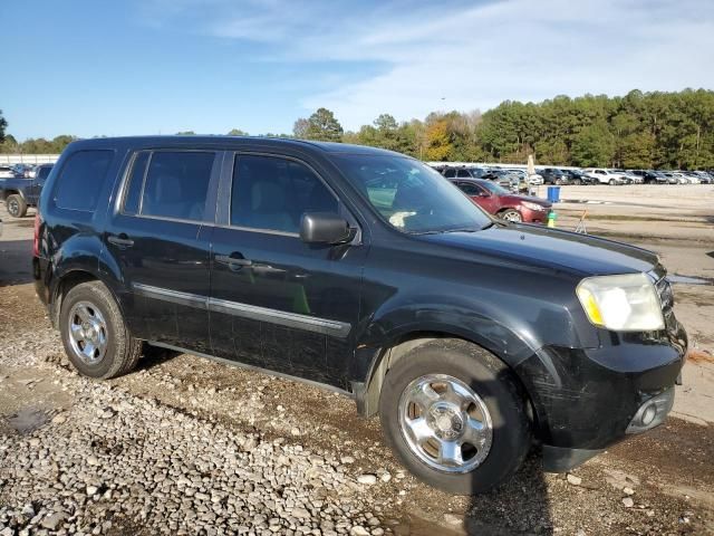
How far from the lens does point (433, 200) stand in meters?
4.05

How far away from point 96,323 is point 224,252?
1.59 meters

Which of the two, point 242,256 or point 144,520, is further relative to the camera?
point 242,256

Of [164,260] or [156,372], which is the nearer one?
[164,260]

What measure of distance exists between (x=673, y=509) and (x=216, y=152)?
3453 mm

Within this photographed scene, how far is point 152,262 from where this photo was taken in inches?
165

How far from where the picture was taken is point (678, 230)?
58.6 ft

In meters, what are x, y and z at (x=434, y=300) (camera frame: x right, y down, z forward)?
(0.41, 0.17, 3.09)

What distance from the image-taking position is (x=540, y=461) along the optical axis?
11.7 feet

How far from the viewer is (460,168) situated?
2697 centimetres

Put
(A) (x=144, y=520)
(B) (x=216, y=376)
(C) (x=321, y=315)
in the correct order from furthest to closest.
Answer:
(B) (x=216, y=376) → (C) (x=321, y=315) → (A) (x=144, y=520)

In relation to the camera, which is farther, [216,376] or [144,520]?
[216,376]

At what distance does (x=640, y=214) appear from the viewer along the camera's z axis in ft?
78.8

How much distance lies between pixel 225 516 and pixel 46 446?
143cm

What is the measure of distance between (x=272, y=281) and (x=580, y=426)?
1.90 metres

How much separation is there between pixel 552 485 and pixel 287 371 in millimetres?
1706

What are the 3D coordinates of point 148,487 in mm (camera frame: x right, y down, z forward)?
(-1116, 1175, 3162)

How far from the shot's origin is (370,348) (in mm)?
3320

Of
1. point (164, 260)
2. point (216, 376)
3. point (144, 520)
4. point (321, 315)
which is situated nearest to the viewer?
point (144, 520)

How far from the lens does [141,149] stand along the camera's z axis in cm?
447

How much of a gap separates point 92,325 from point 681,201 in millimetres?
37316

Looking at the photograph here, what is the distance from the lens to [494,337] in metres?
2.93

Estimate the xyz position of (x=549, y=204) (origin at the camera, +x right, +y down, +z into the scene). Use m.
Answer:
(5.45, -1.79, 16.70)
